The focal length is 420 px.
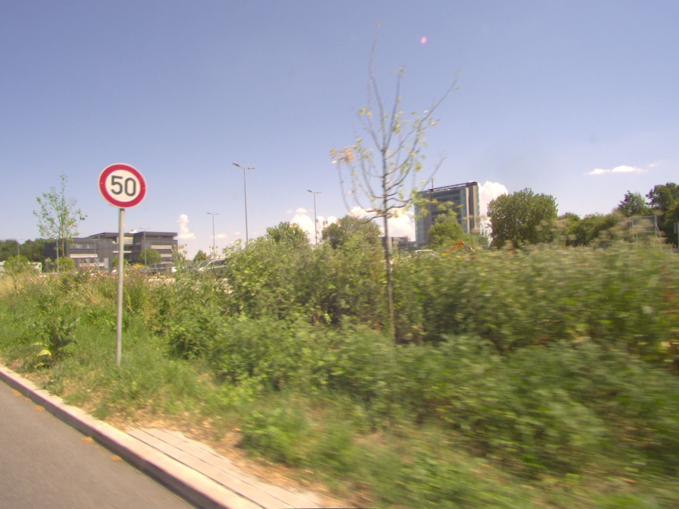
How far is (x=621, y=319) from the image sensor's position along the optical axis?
4388 millimetres

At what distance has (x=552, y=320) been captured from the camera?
4560 mm

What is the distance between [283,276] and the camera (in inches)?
284

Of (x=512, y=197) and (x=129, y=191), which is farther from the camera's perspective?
(x=512, y=197)

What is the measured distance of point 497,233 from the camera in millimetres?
46757

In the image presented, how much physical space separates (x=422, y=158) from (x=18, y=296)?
13561 millimetres

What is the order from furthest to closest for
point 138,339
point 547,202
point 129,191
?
point 547,202 → point 138,339 → point 129,191

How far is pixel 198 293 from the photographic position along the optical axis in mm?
7928

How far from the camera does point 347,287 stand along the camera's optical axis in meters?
7.32

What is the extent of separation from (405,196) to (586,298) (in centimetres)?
345

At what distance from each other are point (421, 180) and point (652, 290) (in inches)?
133

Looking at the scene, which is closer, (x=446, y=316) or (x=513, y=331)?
(x=513, y=331)

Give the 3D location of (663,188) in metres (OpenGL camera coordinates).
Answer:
(52.40, 10.31, -69.10)

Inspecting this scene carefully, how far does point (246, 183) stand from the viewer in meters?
39.8

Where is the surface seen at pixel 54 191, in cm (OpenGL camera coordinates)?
(-1082, 229, -1556)

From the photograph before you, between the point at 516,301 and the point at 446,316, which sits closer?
the point at 516,301

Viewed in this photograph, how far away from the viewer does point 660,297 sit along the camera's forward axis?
3874mm

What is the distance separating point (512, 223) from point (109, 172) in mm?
45365

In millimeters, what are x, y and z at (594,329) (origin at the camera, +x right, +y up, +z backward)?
(2807, -796, -4645)

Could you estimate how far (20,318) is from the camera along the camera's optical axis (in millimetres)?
9301

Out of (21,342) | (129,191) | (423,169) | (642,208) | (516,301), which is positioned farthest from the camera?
(642,208)

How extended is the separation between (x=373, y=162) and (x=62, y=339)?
19.3 ft

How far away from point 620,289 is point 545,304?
2.27 ft
